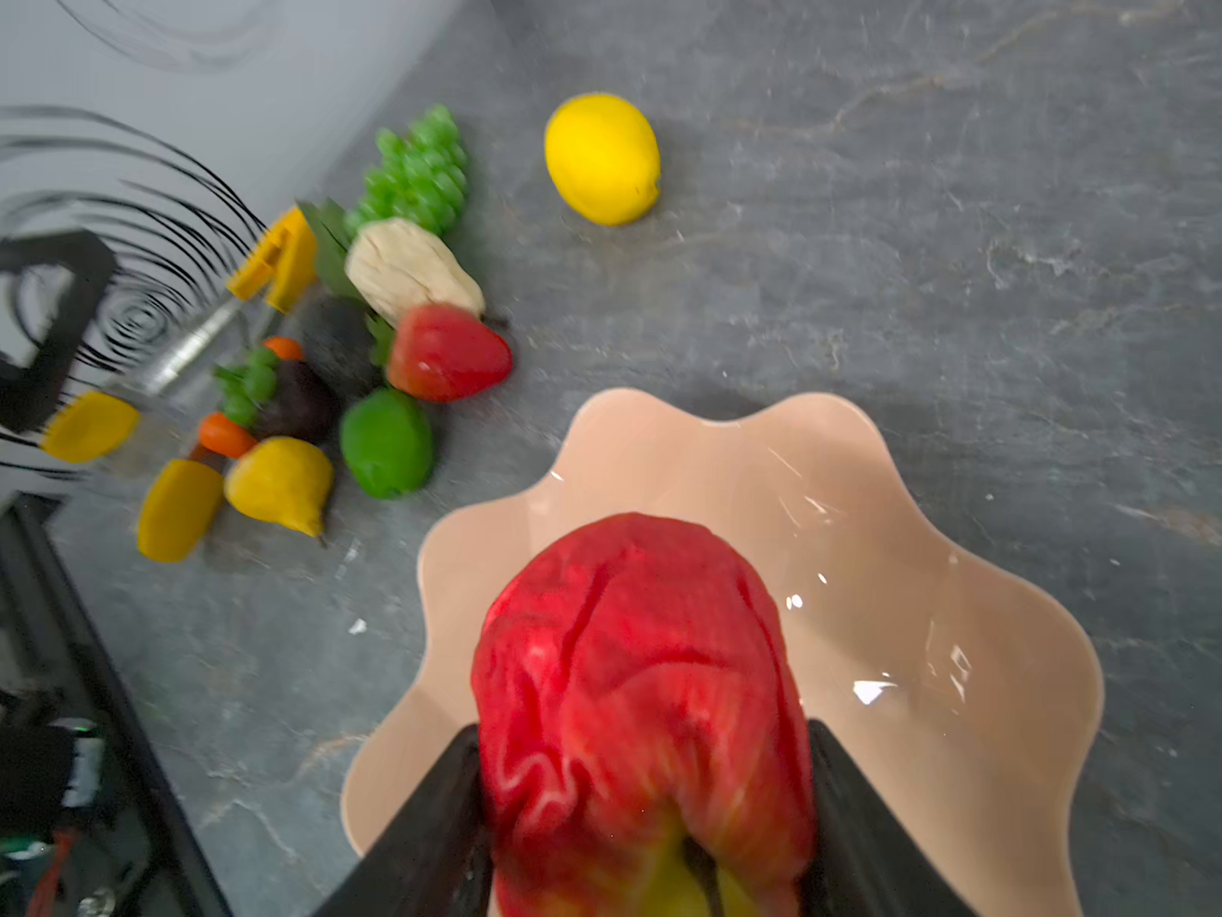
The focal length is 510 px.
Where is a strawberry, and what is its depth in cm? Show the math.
Position in the image: (447, 353)
Edges: (432, 401), (470, 313)
Size in the image = √((470 - 432)² + (401 - 313)²) = 96 px
Physical size ≈ 5.8 cm
Depth = focal length × physical size / size in the image = 510 × 5.8 / 96 = 30.8 cm
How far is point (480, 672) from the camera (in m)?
0.08
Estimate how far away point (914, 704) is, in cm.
18.7
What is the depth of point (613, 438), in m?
0.23
